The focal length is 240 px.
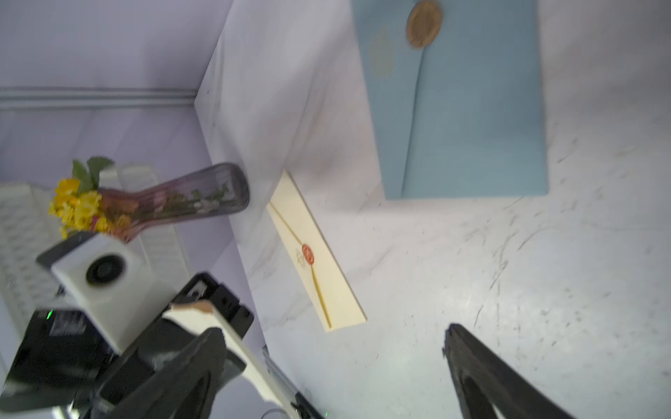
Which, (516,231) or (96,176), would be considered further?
(96,176)

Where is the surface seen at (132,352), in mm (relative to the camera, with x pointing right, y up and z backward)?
(-141, -98, -167)

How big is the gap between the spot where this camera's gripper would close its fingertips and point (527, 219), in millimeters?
135

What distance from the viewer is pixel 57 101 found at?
1.576 ft

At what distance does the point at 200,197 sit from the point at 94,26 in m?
0.276

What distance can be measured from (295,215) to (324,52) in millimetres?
203

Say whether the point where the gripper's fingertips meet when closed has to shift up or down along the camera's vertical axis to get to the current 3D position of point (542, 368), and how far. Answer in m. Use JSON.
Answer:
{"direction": "down", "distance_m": 0.052}

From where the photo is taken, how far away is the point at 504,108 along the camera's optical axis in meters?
0.136

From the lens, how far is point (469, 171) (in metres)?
0.159

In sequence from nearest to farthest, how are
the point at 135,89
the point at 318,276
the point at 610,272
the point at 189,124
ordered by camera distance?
the point at 610,272
the point at 318,276
the point at 135,89
the point at 189,124

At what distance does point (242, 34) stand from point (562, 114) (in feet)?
1.237

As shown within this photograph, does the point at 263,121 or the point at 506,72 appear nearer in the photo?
the point at 506,72

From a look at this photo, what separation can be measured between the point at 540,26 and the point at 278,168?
30.8 cm

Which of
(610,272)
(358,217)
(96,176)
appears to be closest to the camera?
(610,272)

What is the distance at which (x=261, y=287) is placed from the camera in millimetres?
587

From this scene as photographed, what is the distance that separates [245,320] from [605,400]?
26.2 cm

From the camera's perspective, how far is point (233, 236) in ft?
2.264

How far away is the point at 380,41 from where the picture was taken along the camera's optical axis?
0.182m

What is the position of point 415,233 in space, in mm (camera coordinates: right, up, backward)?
(74, -24, -205)

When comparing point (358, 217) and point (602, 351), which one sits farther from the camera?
point (358, 217)

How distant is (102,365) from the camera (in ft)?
0.681

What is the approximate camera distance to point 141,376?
0.545 feet

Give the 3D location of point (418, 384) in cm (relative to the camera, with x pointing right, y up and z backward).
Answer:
(9.4, -18.1, -25.2)

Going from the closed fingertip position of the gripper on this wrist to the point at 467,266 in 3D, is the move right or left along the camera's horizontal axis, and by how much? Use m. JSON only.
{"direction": "right", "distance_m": 0.103}

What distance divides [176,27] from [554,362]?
0.602 m

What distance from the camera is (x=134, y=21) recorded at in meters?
0.359

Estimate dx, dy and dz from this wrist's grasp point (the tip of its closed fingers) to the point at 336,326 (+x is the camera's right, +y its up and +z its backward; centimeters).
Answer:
(0.7, -11.9, -25.5)
